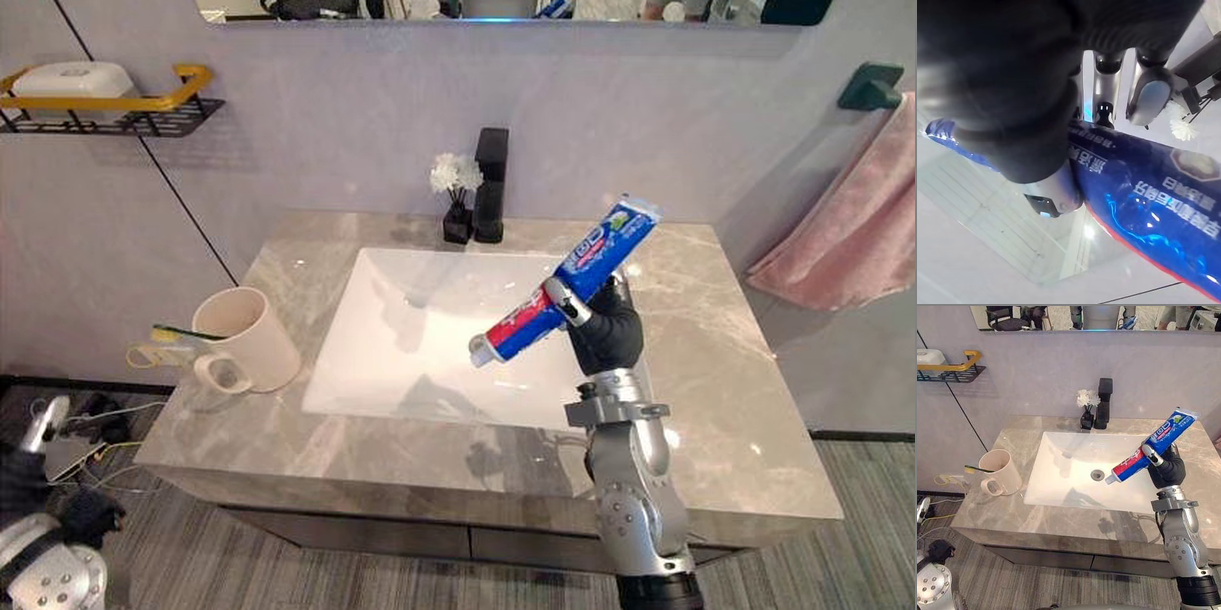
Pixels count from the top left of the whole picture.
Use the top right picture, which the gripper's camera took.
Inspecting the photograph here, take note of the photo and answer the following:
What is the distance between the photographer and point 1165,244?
7.1cm

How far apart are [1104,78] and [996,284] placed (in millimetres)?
1100

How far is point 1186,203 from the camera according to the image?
0.229ft

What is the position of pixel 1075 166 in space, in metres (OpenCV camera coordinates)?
(0.003, 0.007, 0.093)

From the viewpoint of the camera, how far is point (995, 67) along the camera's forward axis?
0.046 meters

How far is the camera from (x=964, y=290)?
96.1 centimetres

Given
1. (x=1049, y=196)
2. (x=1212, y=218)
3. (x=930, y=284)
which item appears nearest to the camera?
(x=1212, y=218)

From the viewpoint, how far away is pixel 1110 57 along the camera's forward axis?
114 mm

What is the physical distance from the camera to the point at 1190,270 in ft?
0.218

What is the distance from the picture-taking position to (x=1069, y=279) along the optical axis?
835 mm

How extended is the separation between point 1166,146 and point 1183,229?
3.7 centimetres

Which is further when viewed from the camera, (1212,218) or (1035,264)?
(1035,264)

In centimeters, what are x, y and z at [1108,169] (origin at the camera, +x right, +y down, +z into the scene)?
(1.8, 0.8, 8.6)

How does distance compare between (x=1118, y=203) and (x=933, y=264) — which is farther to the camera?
(x=933, y=264)

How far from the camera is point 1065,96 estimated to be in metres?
0.063

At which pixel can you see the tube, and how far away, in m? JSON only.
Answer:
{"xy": [1177, 215], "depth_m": 0.069}

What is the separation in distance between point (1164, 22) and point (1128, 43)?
1.2 centimetres

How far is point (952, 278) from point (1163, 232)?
122.7 centimetres
